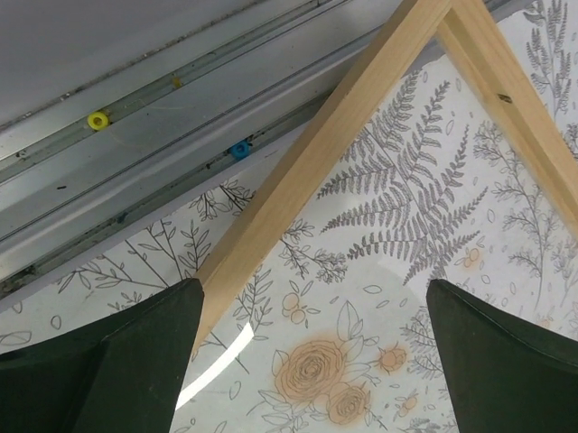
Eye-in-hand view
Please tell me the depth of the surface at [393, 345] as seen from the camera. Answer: 9.2 inches
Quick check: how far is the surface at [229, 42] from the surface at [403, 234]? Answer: 5.2 inches
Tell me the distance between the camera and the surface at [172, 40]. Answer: 6.9 inches
